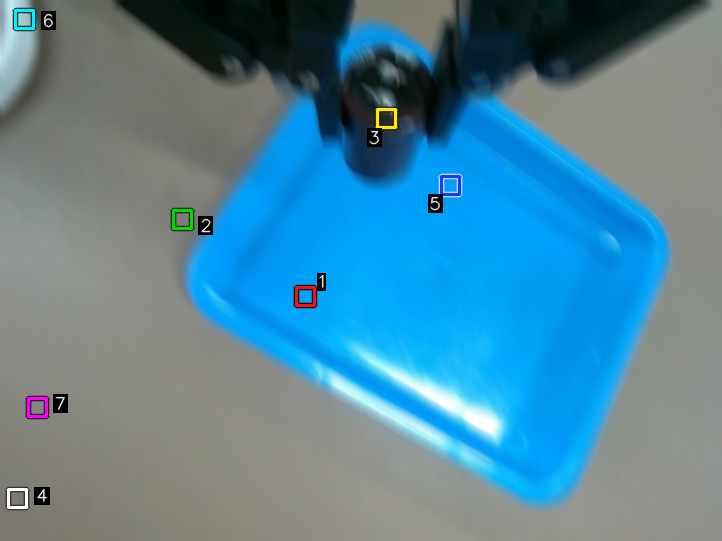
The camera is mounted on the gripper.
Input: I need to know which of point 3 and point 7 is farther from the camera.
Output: point 7
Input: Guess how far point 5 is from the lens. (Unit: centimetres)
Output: 37.1
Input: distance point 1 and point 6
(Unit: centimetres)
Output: 27.7
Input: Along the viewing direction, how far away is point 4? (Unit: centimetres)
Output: 28.4
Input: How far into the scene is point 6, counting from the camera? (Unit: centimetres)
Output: 30.4
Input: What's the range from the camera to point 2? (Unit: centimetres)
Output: 32.5
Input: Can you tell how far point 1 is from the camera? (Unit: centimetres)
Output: 33.5
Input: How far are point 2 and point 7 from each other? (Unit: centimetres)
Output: 15.9
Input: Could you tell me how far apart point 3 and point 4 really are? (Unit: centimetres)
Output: 33.9
